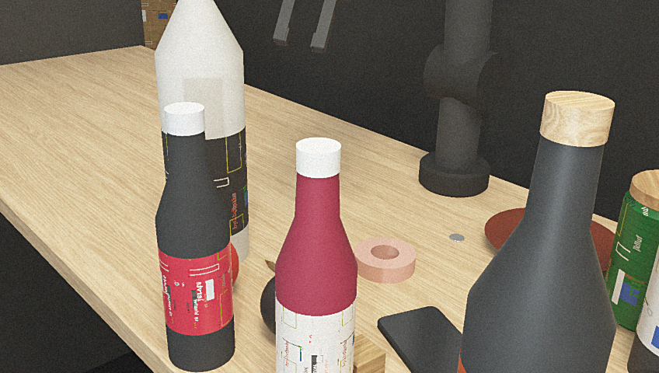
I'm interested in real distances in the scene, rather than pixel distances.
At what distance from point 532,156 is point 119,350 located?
1.450 m

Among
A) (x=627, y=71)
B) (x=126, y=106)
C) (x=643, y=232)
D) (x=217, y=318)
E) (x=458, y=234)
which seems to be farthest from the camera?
(x=126, y=106)

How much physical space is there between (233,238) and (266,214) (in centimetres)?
13.4

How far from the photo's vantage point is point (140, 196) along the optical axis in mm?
879

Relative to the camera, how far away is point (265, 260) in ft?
2.385

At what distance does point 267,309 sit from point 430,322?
0.525ft

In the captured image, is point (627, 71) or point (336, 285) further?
point (627, 71)

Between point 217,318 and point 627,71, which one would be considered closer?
point 217,318

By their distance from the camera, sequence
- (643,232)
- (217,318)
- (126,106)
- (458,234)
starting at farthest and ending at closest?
(126,106)
(458,234)
(643,232)
(217,318)

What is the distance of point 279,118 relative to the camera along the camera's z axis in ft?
3.904

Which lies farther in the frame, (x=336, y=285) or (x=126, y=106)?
(x=126, y=106)

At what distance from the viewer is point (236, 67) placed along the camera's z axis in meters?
0.642

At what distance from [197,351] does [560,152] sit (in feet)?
1.230

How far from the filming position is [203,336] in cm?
55.0

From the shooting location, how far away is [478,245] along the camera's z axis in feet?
2.553

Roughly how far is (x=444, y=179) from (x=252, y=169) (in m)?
0.287

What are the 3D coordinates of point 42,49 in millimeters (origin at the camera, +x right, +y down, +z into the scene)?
(-682, -326, 1537)

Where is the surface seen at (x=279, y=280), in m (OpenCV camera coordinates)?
(-0.035, 0.067, 0.457)

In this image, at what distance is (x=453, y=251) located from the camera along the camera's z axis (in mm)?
765

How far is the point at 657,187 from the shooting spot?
592 millimetres

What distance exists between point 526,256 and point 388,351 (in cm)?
30.7

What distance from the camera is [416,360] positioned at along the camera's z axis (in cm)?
57.3

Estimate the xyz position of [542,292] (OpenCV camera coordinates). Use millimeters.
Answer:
(102, 51, 310)
